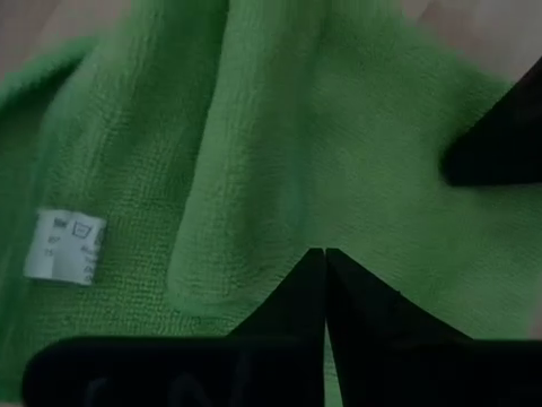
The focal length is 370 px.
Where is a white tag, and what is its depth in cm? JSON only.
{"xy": [61, 260], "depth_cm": 12.1}
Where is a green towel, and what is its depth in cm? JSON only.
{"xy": [239, 128], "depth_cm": 12.5}
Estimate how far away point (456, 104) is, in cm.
14.9
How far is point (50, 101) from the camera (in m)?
0.120
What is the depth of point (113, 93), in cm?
11.7
